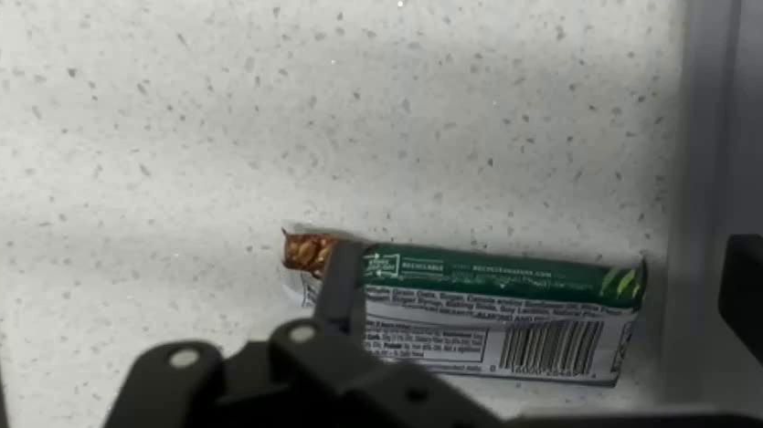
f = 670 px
Query: How big is the barcode @ (547,346) along its longest side?
Result: Approx. 3.2 cm.
Query: How far away does the barcode @ (547,346) sit from the point where this was shot?
Result: Approx. 22.7 cm.
